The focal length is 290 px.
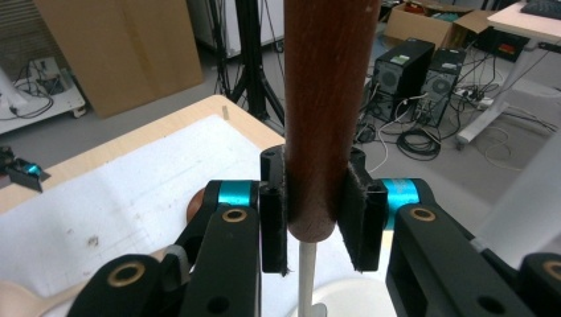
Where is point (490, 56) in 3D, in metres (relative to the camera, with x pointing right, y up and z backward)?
(1.633, 0.795, -2.226)

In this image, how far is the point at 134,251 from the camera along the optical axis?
1.462 ft

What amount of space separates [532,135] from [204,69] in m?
2.149

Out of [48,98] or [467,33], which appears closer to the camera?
[48,98]

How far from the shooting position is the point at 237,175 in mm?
556

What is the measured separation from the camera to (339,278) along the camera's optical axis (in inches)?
15.91

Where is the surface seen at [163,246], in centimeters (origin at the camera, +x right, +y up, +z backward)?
(-18.5, -14.0, -45.0)

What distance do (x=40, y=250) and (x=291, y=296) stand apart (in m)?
0.405

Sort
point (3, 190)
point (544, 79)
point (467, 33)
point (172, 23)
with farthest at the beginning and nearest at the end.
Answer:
point (467, 33) → point (544, 79) → point (172, 23) → point (3, 190)

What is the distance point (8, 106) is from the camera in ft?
5.750

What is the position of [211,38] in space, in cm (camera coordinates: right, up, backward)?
(-53.4, 90.9, -219.1)

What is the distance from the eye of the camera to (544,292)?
5.1 cm

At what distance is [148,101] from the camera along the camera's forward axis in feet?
6.265

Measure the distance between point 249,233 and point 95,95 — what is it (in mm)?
2009

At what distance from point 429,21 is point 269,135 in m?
2.093

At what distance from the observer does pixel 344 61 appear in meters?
0.063

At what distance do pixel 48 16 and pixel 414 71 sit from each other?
187.1 cm

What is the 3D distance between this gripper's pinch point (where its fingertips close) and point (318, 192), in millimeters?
22

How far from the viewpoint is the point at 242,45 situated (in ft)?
4.616

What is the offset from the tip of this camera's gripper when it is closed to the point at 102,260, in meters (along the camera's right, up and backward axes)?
(-0.282, -0.152, -0.324)

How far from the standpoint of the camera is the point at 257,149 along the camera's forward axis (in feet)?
1.988

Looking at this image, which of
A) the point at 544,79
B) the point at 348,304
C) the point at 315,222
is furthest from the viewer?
the point at 544,79

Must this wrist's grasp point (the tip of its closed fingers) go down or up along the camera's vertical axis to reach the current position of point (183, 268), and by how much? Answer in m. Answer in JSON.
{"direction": "down", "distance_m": 0.018}

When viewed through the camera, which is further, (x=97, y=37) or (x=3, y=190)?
(x=97, y=37)

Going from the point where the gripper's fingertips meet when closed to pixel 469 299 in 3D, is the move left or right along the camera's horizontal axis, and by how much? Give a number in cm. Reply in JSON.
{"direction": "right", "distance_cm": 2.1}

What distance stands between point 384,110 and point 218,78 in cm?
94.6
